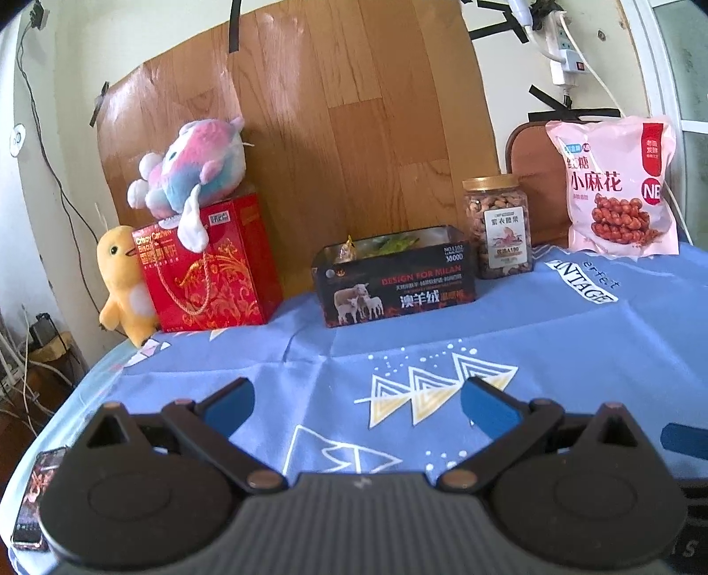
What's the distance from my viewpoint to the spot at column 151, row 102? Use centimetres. 43.8 centimetres
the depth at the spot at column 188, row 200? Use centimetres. 39.0 centimetres
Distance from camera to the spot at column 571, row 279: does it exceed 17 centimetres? Yep
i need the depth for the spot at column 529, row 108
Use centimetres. 43.9 centimetres
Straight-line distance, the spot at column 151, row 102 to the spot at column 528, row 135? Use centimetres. 68.2 centimetres
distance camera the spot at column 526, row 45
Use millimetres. 385 millimetres
